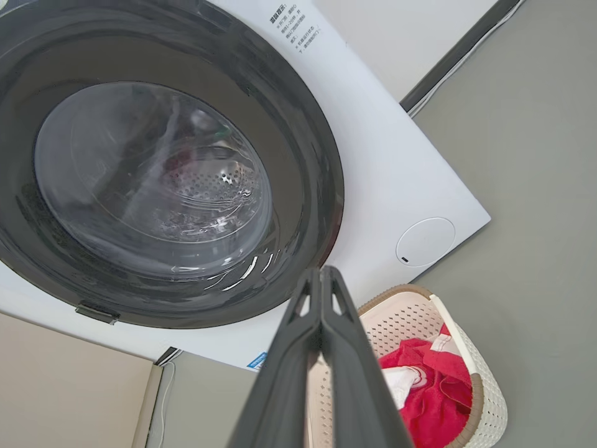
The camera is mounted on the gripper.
Quick one: depth of the point at <139, 210>? Reply in plain English.
Answer: 48.0 cm.
How far from the camera would you say the point at <9, 223> is? Reply in plain English.
Answer: The camera is 40.0 cm from the point at <9, 223>.
Where along the depth axis is the point at <185, 345>, counting from the camera? Reply in plain English.
Answer: Depth: 61.7 cm.
What distance is the point at <80, 129> from the camera at? Reply in plain English.
Answer: The depth is 38.4 cm.
What's the depth to the point at <81, 233>? Reply in plain English.
Answer: 45.7 cm.
how far apart the point at <9, 223> and the point at <286, 99>
Reply in plain English.
Answer: Somewhere around 38.8 cm.
